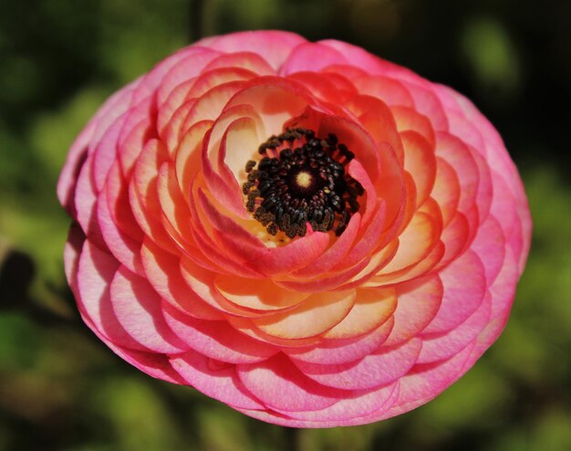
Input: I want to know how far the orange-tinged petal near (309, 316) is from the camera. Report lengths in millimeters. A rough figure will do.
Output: About 184 millimeters.
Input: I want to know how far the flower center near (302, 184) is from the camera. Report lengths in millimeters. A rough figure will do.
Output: About 204 millimeters.
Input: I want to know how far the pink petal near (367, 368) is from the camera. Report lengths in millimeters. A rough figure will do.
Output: About 182 millimeters.
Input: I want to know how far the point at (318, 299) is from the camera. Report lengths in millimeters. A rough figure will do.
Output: About 185 millimeters.
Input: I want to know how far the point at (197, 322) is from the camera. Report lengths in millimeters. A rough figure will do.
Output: About 182 millimeters.
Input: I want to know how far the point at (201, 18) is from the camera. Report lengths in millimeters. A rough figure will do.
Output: About 251 millimeters.
